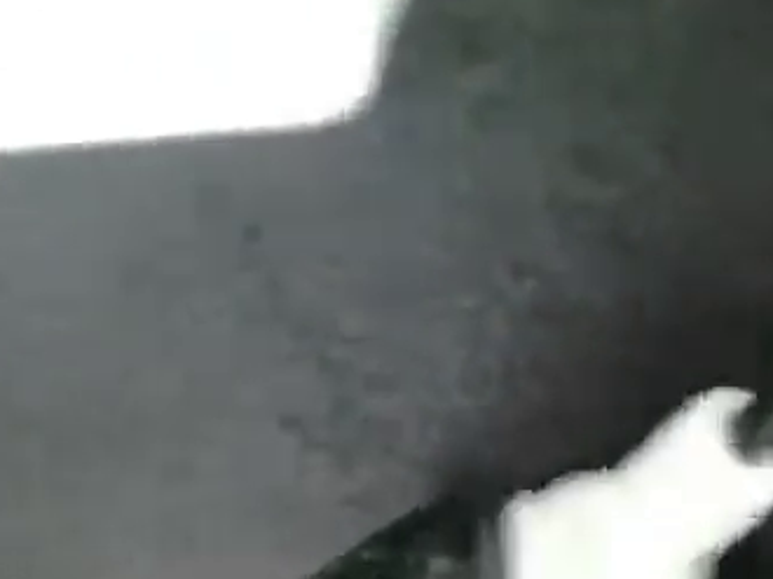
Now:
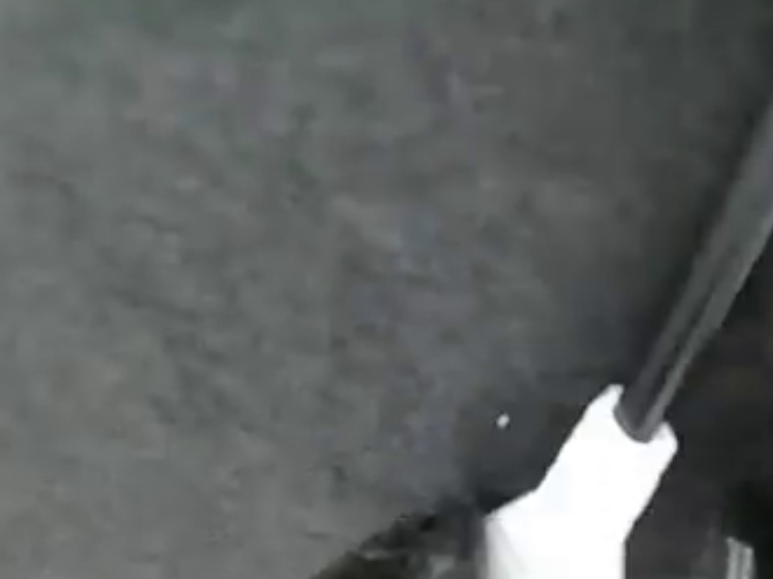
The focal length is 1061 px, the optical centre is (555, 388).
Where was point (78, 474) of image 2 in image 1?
[120, 462]
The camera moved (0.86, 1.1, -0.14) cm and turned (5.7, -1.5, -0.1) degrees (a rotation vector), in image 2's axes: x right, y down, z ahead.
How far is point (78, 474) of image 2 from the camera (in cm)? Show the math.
Same point in image 1: (120, 462)
Lens distortion: small
Corrected for the turn = (120, 462) rotated by (-5.7, 1.5, 0.1) degrees = (147, 567)
Disparity in y = 567 - 474 = 93 px
Pixels from centre = 567 - 388 = 179 px
Depth = (focal length × move down - pixels from centre × move ahead) / disparity = (1061 × 1.1 - 179 × (-0.14)) / 93 = (1167.1 - (-25.06)) / 93 = 1192.16 / 93 = 12.8 cm
